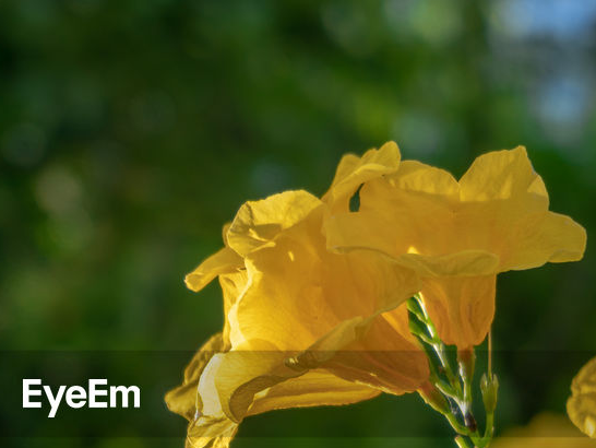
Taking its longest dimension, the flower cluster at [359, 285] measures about 9.1 cm.
